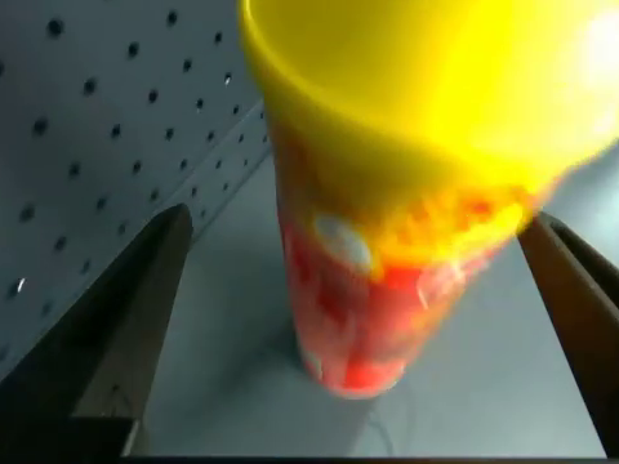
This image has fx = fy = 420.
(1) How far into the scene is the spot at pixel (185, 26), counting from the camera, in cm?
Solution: 20.6 cm.
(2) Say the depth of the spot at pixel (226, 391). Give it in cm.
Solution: 24.1 cm.
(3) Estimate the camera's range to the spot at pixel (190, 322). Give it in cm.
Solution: 26.3 cm.
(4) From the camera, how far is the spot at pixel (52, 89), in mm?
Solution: 164 mm.
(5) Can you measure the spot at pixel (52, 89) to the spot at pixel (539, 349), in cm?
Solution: 27.7 cm.
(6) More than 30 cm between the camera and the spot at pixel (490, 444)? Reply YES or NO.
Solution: NO.
